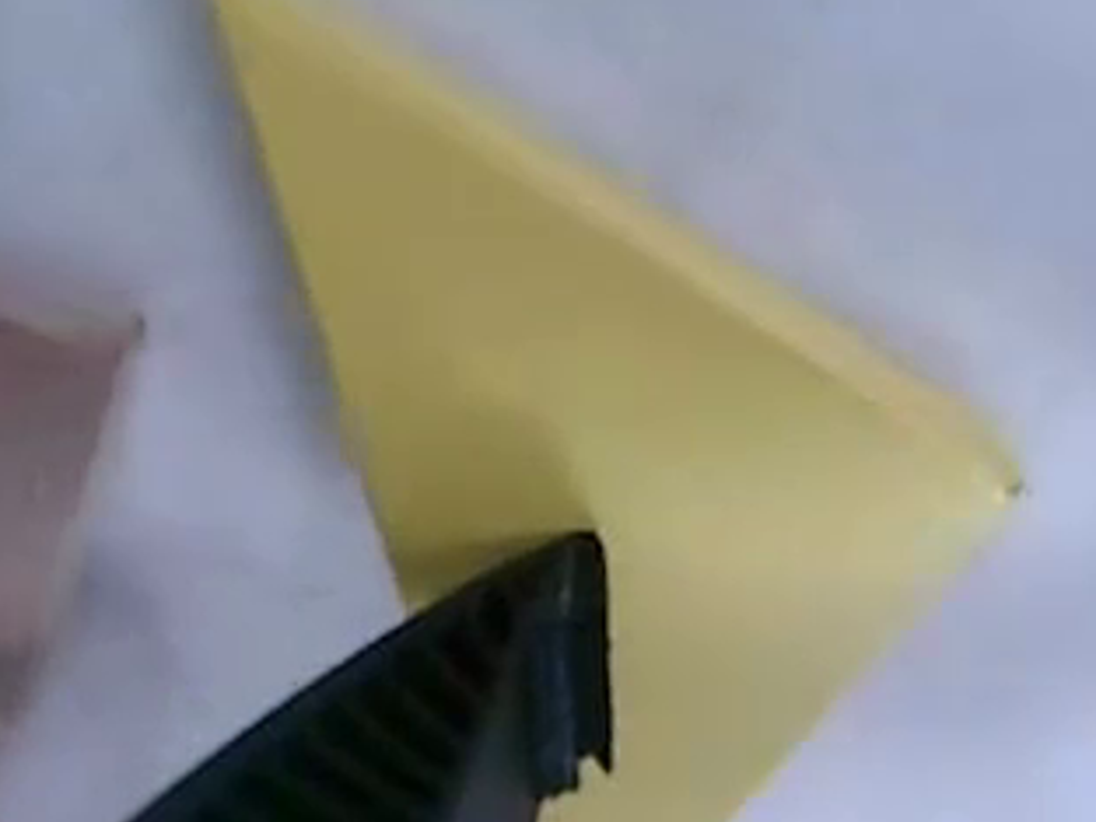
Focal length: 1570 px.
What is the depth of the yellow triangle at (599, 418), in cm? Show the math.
Actual size: about 3.7 cm
Opposite edges: (370, 493), (854, 337)
Size in pixels = sqrt((854 - 370)^2 + (493 - 337)^2) = 509 px
Depth = focal length * actual size / size in pixels = 1570 * 3.7 / 509 = 11.4 cm
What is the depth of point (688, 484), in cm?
11.4
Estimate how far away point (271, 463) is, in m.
0.119
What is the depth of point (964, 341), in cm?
11.4
